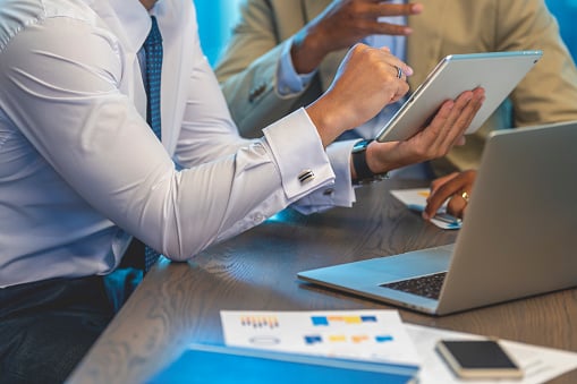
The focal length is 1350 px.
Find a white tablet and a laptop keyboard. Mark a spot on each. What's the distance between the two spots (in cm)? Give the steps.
White tablet: at (458, 83), depth ~ 189.4 cm
Laptop keyboard: at (421, 286), depth ~ 161.9 cm
Gap in the image plane ~ 27.7 cm
Depth gap = 189.4 - 161.9 = 27.5 cm
Distance = sqrt(gap in the image plane**2 + depth gap**2) = sqrt(27.7**2 + 27.5**2) = 39.0 cm
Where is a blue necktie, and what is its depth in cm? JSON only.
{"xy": [153, 104], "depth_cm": 201.4}
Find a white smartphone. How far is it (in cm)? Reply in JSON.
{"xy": [478, 359], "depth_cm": 138.3}
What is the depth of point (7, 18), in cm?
175.0
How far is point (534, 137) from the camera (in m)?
1.46
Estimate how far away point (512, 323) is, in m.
1.52
